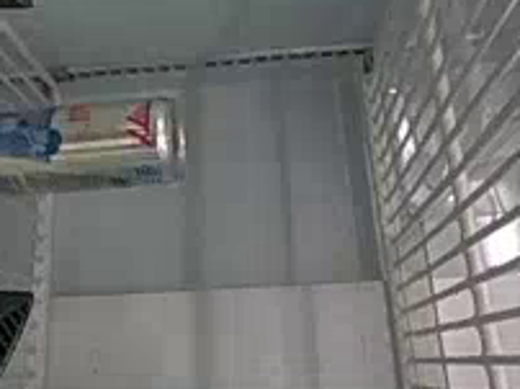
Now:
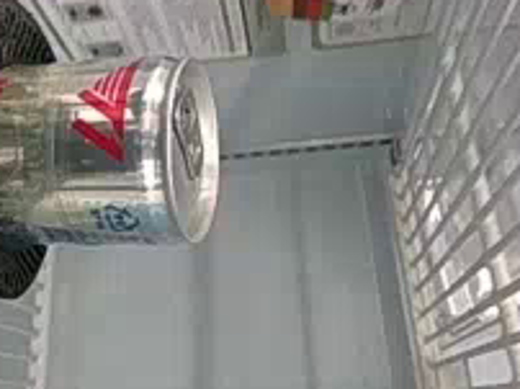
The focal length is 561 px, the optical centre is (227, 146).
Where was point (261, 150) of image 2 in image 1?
[249, 57]
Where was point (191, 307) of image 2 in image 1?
[182, 198]
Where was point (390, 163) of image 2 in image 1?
[363, 72]
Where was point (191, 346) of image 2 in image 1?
[182, 231]
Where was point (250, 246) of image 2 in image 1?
[237, 145]
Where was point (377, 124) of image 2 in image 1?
[353, 34]
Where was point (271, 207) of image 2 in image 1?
[256, 111]
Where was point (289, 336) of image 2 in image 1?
[270, 222]
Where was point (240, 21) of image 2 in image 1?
out of view
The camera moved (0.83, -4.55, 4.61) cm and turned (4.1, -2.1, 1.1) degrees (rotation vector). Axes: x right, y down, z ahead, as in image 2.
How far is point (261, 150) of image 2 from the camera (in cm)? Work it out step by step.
Same point in image 1: (249, 57)
Lens distortion: small
Without the rotation = (249, 57) rotated by (-4.1, 2.1, -1.1) degrees = (268, 97)
Shift in y = 97 - 150 = -53 px
Pixels from centre = 97 - 146 = -49 px
Depth = (focal length * move down - pixels from centre * move ahead) / shift = (561 * (-4.55) - (-49) * 4.61) / (-53) = (-2552.55 - (-225.89)) / (-53) = -2326.66 / (-53) = 43.9 cm
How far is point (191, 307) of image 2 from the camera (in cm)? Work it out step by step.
Same point in image 1: (182, 198)
Lens distortion: small
Without the rotation = (182, 198) rotated by (-4.1, 2.1, -1.1) degrees = (204, 239)
Shift in y = 239 - 307 = -68 px
Pixels from centre = 239 - 146 = 93 px
Depth = (focal length * move down - pixels from centre * move ahead) / shift = (561 * (-4.55) - 93 * 4.61) / (-68) = (-2552.55 - 428.73) / (-68) = -2981.28 / (-68) = 43.8 cm
